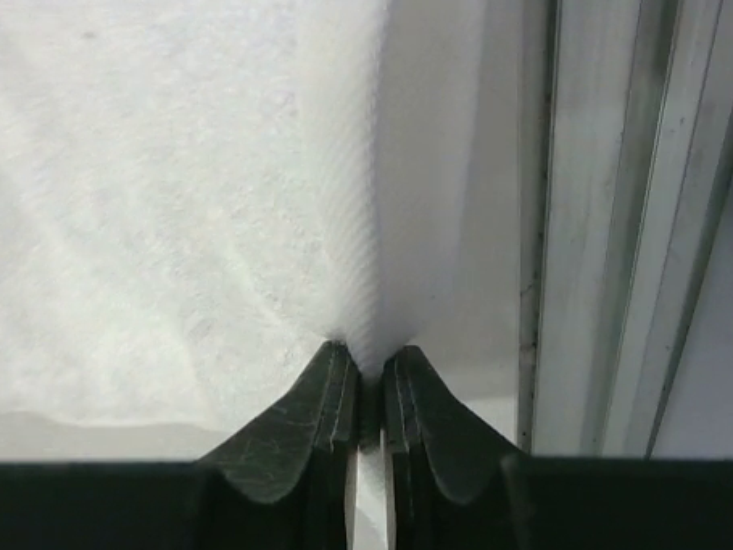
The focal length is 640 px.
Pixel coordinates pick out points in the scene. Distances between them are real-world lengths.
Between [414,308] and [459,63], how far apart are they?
0.191ft

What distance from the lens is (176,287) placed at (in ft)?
0.725

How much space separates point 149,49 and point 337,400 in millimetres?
109

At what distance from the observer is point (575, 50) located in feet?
0.540

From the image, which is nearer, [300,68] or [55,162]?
[300,68]

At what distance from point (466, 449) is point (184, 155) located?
132 mm

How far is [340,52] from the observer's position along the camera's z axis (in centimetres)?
14.3

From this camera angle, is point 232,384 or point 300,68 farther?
point 232,384

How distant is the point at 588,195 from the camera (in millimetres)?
195

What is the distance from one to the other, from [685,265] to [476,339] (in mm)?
79

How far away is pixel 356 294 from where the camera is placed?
132mm

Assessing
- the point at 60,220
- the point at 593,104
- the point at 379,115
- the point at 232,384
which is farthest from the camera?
the point at 232,384

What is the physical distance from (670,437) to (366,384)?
8.32 inches

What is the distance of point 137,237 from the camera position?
0.206 m

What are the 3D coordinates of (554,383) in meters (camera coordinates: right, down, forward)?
(0.075, 0.043, 0.252)

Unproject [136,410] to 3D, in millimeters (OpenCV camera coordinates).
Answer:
(-101, 59, 280)

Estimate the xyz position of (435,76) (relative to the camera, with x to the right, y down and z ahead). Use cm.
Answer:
(1.6, -4.6, 14.7)

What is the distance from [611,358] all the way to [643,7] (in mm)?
134

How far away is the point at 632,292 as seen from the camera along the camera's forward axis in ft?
0.728

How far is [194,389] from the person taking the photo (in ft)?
0.862

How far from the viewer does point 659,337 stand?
241mm

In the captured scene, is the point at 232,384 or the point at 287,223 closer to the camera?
the point at 287,223

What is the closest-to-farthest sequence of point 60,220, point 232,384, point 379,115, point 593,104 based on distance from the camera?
point 379,115, point 593,104, point 60,220, point 232,384
